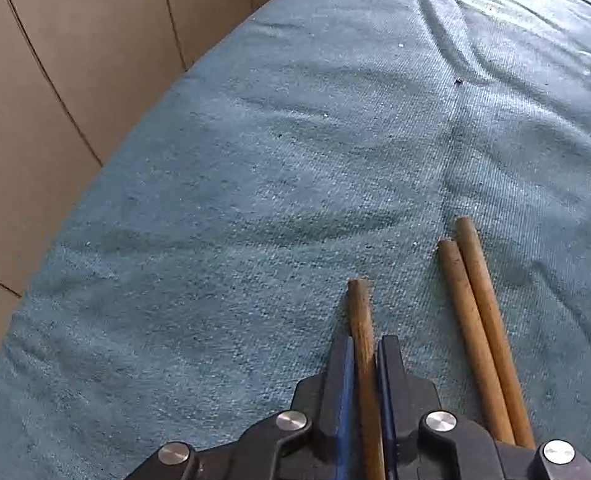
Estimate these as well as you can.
Measured from the camera, the closer of point column 216, row 234 and point column 500, row 116 is point column 216, row 234.
The image puts the tabletop at pixel column 245, row 157 at a depth of 0.162 m.
The actual distance between the tabletop at pixel column 245, row 157 and point column 409, row 310 is close to 0.093 m.
The z-distance from the camera to point column 283, row 365 is 0.124 m.
The distance of point column 408, row 47 from point column 216, row 234 is about 0.156 m.
Seen from the camera, of point column 501, row 479 and point column 409, row 310 the further one is point column 409, row 310.
Of point column 408, row 47 and point column 62, row 135, the shallower in depth is point column 408, row 47.
